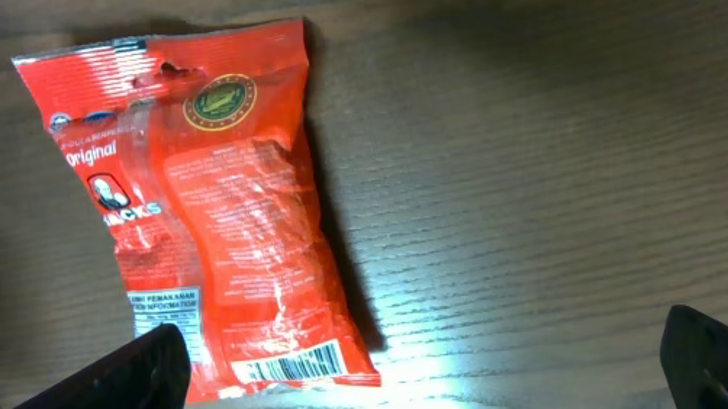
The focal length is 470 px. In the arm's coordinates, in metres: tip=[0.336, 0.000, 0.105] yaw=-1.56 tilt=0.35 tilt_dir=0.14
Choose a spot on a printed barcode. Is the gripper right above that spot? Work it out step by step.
Printed barcode: pixel (312, 363)
Going straight down, the gripper lands at: (426, 240)
Error right in the picture ≈ -0.046 m
Error up in the picture ≈ -0.047 m
Picture right, in the arm's axes = (cos(yaw), sin(yaw)) = (cos(-1.56), sin(-1.56)) = (0.011, -1.000)
Picture up, in the arm's axes = (-sin(yaw), cos(yaw)) = (1.000, 0.011)
Move = error right · picture right + error up · picture up = -0.046 · (0.011, -1.000) + (-0.047) · (1.000, 0.011) = (-0.048, 0.045) m
Target = tip + move = (0.336, 0.000) + (-0.048, 0.045) = (0.288, 0.045) m
Distance to move = √((-0.048)² + 0.045²) = 0.066 m
Lined up (within 0.02 m)? 0.066 ≥ 0.02, so no
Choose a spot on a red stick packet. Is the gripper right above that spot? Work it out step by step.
Red stick packet: pixel (171, 109)
Going straight down, the gripper lands at: (426, 240)
Error right in the picture ≈ -0.099 m
Error up in the picture ≈ 0.056 m
Picture right, in the arm's axes = (cos(yaw), sin(yaw)) = (cos(-1.56), sin(-1.56)) = (0.011, -1.000)
Picture up, in the arm's axes = (-sin(yaw), cos(yaw)) = (1.000, 0.011)
Move = error right · picture right + error up · picture up = -0.099 · (0.011, -1.000) + 0.056 · (1.000, 0.011) = (0.055, 0.100) m
Target = tip + move = (0.336, 0.000) + (0.055, 0.100) = (0.391, 0.100) m
Distance to move = √(0.055² + 0.100²) = 0.114 m
Lined up (within 0.02 m)? 0.114 ≥ 0.02, so no
